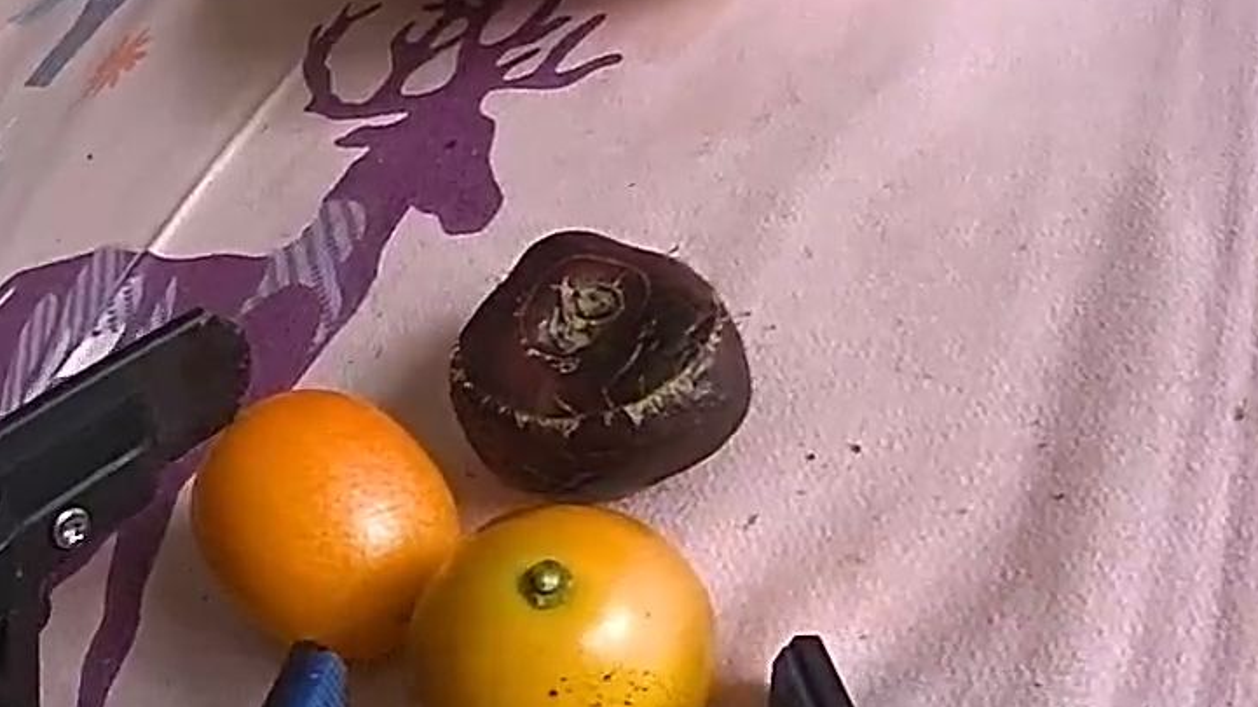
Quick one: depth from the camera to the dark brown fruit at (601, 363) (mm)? 144
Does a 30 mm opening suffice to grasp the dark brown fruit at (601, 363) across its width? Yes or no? No.
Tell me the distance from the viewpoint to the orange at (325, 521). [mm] 140
